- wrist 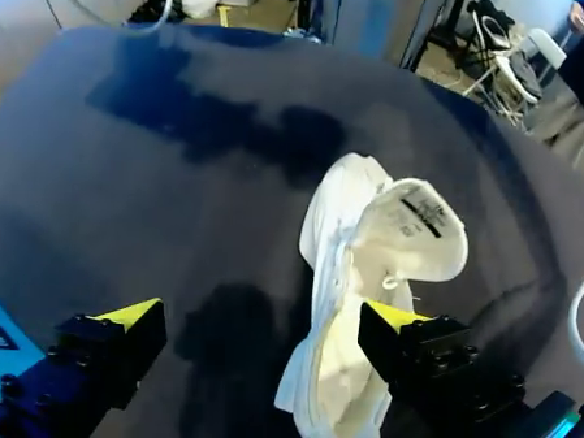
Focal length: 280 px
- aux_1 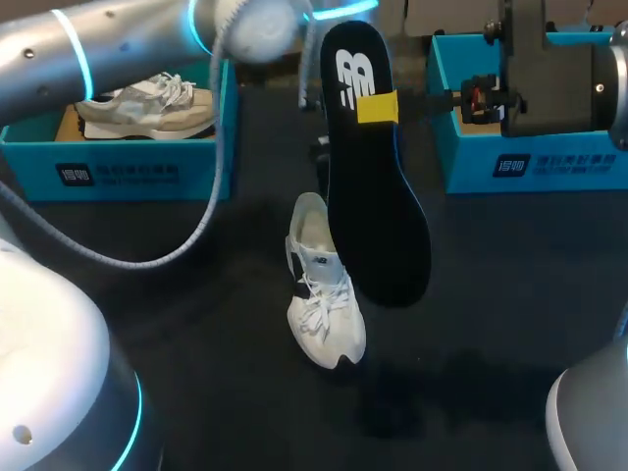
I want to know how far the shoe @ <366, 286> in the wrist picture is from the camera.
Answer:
~20.9 cm
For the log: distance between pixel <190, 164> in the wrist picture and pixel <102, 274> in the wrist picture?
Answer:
~17.7 cm
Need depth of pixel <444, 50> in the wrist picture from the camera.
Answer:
~180.4 cm
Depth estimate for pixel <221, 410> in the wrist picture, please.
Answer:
~22.7 cm
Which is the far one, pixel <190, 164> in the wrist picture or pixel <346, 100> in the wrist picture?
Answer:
pixel <346, 100> in the wrist picture
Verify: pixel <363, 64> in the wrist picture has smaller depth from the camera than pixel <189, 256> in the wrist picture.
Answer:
no
